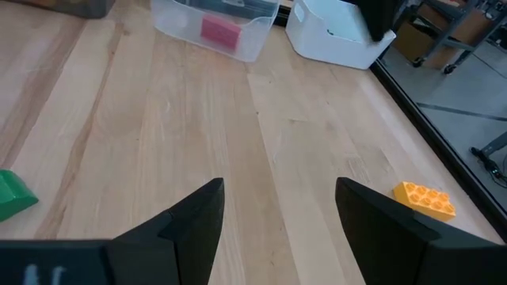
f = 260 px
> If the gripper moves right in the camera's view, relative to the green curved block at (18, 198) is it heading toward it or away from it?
away from it
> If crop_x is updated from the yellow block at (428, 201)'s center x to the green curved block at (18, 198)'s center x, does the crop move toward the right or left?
left
